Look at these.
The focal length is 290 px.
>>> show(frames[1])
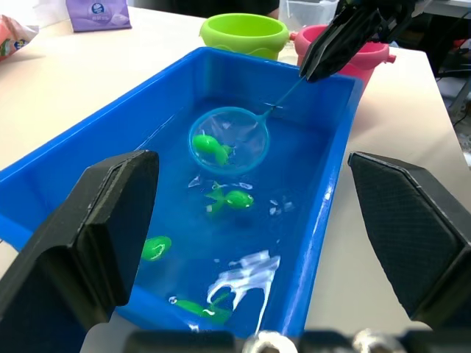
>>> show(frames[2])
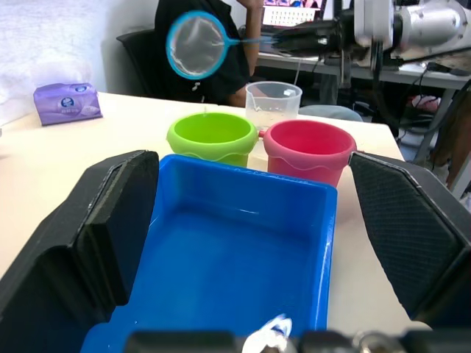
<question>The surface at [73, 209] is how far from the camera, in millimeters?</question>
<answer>61 millimeters.</answer>
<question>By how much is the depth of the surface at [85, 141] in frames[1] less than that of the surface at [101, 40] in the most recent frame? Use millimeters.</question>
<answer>618 millimeters.</answer>
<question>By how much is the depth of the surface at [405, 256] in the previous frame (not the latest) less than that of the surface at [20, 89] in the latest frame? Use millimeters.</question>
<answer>564 millimeters.</answer>
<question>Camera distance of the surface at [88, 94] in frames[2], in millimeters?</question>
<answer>622 millimeters.</answer>
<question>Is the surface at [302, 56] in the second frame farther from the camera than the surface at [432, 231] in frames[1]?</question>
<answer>Yes.</answer>
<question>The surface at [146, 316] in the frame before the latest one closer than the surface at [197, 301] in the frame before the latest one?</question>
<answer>Yes.</answer>
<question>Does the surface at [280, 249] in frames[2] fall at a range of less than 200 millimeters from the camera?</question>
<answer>No.</answer>
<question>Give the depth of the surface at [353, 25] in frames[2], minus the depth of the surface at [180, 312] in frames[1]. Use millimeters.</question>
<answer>183 millimeters.</answer>
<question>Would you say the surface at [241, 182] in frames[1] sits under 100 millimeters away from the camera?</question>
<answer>No.</answer>
